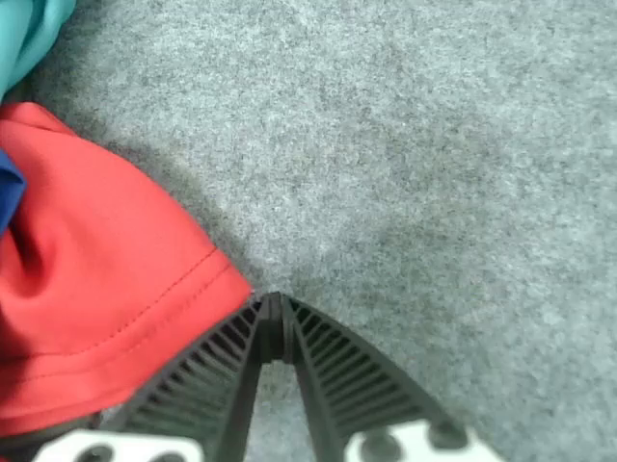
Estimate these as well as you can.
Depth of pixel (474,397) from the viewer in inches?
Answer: 5.7
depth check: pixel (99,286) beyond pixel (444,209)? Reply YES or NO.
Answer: NO
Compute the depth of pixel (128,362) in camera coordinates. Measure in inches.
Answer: 5.0
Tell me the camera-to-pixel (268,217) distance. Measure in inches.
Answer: 6.4
